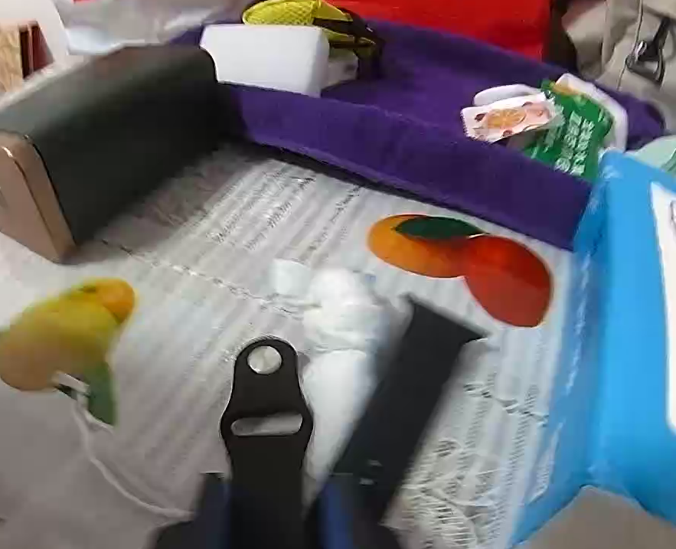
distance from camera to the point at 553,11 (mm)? 329 millimetres.
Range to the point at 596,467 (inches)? 3.0 inches or so.
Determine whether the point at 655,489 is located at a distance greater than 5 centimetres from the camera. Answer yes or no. Yes.
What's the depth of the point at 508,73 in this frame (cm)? Somewhere near 34.6 centimetres.
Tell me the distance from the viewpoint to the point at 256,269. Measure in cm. Roughly 18.9 centimetres.
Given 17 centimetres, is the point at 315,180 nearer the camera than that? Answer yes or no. No.
